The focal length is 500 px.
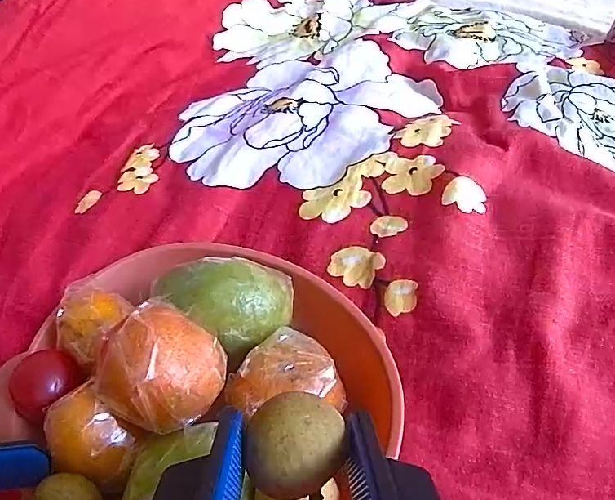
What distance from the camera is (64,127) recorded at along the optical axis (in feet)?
1.111

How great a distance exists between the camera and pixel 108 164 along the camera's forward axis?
0.962 feet

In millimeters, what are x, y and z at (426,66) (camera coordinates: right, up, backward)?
(78, 121, -308)

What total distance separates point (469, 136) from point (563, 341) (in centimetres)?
12.2

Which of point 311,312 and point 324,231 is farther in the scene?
point 324,231

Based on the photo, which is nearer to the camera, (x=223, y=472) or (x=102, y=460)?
(x=223, y=472)

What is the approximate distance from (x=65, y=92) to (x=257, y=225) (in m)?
0.219

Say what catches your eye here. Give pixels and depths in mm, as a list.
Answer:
- salmon-pink bowl (380,363): 156 mm
- red bedspread (586,293): 172 mm

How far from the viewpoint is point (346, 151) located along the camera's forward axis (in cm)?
25.5

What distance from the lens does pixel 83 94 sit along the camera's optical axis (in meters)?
0.342

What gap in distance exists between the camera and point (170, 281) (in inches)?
6.85

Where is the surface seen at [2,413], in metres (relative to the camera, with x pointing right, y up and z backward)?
(-0.123, -0.063, -0.167)

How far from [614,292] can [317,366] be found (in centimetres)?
12.1

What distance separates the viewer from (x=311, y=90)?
0.976 feet

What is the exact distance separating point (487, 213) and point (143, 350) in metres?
0.148

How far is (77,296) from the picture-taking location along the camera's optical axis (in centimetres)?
18.2

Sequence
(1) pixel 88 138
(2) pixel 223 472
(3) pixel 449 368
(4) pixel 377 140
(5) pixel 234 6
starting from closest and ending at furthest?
(2) pixel 223 472, (3) pixel 449 368, (4) pixel 377 140, (1) pixel 88 138, (5) pixel 234 6

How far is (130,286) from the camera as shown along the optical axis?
208 mm
